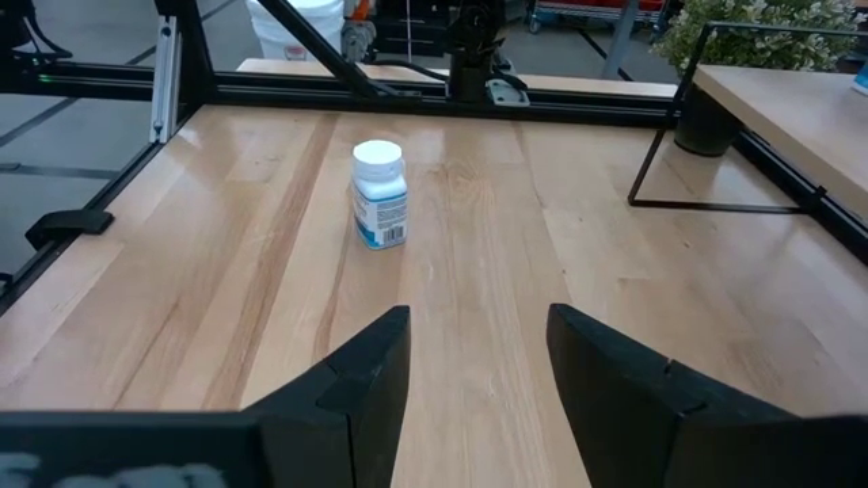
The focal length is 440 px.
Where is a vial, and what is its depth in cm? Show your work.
Location: (377, 164)
Opposite edges: (379, 140), (379, 248)
Apparent size = 248 - 140 = 108 px
Actual size ≈ 9.3 cm
Distance from the camera = focal length * actual size / apparent size = 440 * 9.3 / 108 = 37.9 cm
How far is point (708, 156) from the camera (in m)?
0.565
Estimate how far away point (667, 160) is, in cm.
55.0
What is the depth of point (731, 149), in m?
0.585
